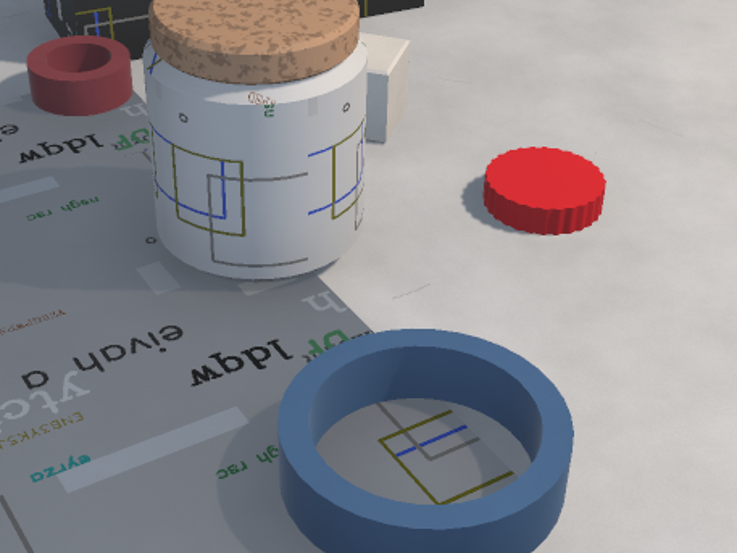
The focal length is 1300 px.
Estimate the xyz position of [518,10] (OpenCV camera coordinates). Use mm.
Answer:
(86, -153, 744)

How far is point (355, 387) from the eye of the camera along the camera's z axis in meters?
0.453

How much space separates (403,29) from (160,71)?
0.264 meters

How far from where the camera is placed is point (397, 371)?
45.8 centimetres

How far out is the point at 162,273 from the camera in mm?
524

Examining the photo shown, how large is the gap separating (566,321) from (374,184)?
0.124 metres

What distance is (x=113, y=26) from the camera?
0.664 m

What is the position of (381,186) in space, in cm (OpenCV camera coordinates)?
(0.6, -4.1, 58.6)

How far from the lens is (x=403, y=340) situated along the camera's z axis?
45.4 centimetres

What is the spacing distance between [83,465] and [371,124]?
0.796 ft

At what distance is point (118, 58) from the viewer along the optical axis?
25.04 inches

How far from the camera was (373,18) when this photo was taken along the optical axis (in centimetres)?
73.0

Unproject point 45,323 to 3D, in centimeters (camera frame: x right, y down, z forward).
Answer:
(-12.3, 1.8, 49.6)

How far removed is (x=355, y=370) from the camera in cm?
44.8

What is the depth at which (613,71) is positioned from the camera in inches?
26.93
